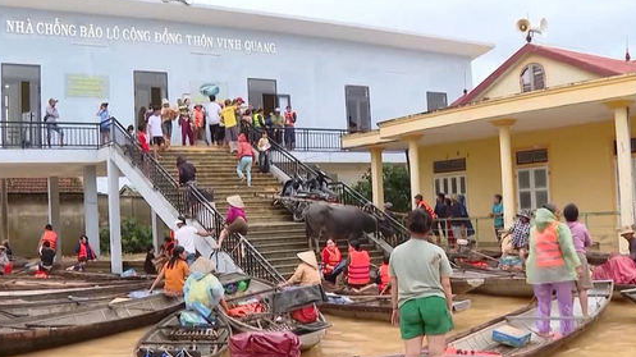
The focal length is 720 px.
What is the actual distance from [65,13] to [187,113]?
4896 millimetres

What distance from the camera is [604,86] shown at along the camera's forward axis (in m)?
14.4

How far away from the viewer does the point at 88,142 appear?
21695 mm

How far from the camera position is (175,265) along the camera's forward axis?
39.6 feet

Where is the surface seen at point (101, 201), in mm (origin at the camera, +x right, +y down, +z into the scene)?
(-8295, 882, 27408)

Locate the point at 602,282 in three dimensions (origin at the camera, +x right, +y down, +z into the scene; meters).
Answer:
(4.65, 1.70, 11.91)

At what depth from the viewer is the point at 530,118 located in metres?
16.8

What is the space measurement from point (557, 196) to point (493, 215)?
1.93 meters

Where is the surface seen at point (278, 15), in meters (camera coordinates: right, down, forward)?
(-1.34, -5.47, 24.40)

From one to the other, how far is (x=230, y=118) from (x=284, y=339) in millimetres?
15510

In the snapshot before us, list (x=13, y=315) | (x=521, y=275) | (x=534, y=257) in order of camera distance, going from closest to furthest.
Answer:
(x=534, y=257) → (x=13, y=315) → (x=521, y=275)

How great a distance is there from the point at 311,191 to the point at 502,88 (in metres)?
5.95

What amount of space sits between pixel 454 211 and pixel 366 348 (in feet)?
30.8

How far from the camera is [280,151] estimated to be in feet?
66.1

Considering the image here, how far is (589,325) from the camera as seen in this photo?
933 cm

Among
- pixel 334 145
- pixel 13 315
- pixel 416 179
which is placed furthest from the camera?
pixel 334 145

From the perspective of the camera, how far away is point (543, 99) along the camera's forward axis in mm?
15396

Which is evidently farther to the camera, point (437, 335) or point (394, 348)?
point (394, 348)

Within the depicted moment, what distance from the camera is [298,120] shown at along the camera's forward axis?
25.8 m

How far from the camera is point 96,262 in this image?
776 inches

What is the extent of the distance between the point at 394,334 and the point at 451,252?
20.1 ft

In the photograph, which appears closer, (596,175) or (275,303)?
(275,303)

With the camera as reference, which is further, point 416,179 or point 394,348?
point 416,179
